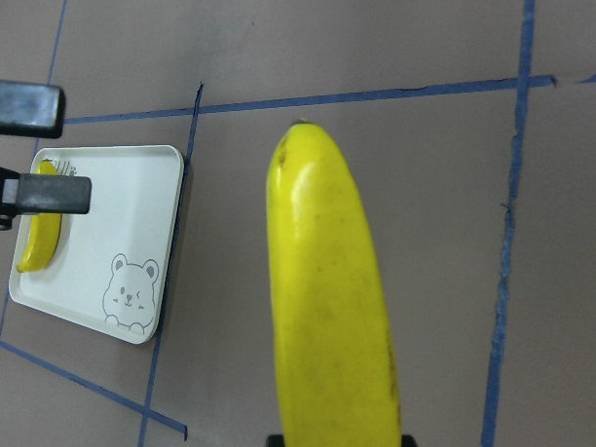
**Question:** Is the separation between the spot at (x=143, y=323) and the camera under 400mm? Reply YES or NO.
**Answer:** NO.

**Question:** Taking depth into account, what's the distance between the spot at (x=524, y=183) and the spot at (x=143, y=323), in millimeters? Digits only.
**Answer:** 483

**Question:** Which lies at the greater depth: the spot at (x=190, y=86) or the spot at (x=524, y=183)?
**Answer:** spot at (x=190, y=86)

**Question:** The spot at (x=58, y=353) is how far from the camera, in millimeters? Digits only.
**Answer:** 692

**Question:** Depth ordering question: the spot at (x=112, y=116) in front of the spot at (x=529, y=394) relative to the camera? Reply YES or NO.
**Answer:** NO.

**Question:** What is the distance between the camera and the spot at (x=96, y=219), in millimeters? Digits only.
**Answer:** 689

